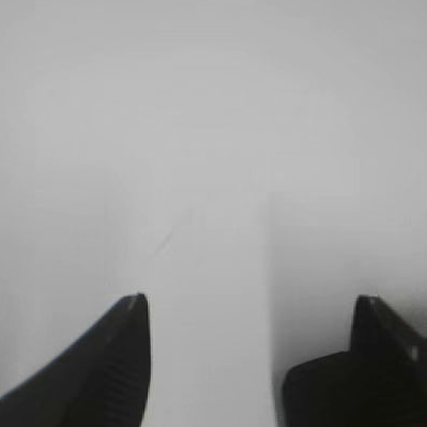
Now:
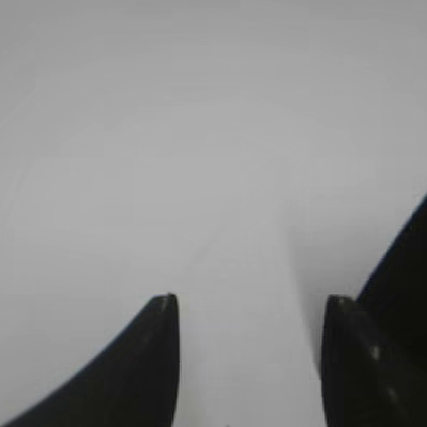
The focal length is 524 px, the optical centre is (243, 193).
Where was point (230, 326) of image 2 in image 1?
[255, 359]
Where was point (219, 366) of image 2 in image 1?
[240, 402]
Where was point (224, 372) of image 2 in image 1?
[243, 410]
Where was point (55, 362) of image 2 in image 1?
hidden
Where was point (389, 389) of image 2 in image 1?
on the gripper
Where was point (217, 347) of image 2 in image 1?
[241, 380]
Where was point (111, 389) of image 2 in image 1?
on the gripper
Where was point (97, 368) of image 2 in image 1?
on the gripper
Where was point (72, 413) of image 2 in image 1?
on the gripper
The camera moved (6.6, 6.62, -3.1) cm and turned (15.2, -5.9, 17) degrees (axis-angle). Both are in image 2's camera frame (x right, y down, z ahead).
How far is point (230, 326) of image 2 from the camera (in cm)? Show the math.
Same point in image 1: (255, 359)
Lens distortion: small
With the camera's turn undone = (255, 359) rotated by (-15.2, 5.9, -17) degrees = (392, 510)
Shift in y = 510 - 326 = 184 px
Pixels from centre = 510 - 193 = 317 px
Depth = (focal length · move down - pixels from centre · move ahead) / shift = (524 · 6.62 - 317 · (-3.1)) / 184 = (3468.88 - (-982.7)) / 184 = 4451.58 / 184 = 24.2 cm
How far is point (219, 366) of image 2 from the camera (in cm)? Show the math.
Same point in image 1: (240, 402)
Lens distortion: small
With the camera's turn undone = (240, 402) rotated by (-15.2, 5.9, -17) degrees = (393, 570)
Shift in y = 570 - 366 = 204 px
Pixels from centre = 570 - 193 = 377 px
Depth = (focal length · move down - pixels from centre · move ahead) / shift = (524 · 6.62 - 377 · (-3.1)) / 204 = (3468.88 - (-1168.7)) / 204 = 4637.58 / 204 = 22.7 cm
